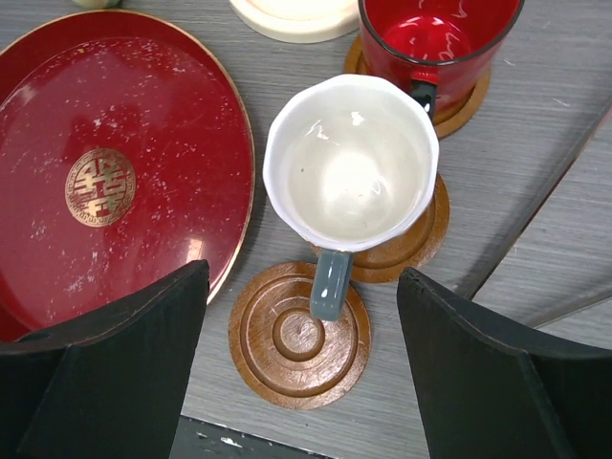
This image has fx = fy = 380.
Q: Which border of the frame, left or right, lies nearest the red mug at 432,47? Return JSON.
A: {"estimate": "right"}
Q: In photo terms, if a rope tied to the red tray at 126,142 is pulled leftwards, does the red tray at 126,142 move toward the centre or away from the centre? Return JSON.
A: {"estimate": "away from the centre"}
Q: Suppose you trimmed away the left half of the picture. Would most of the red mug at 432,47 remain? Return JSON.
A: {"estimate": "yes"}
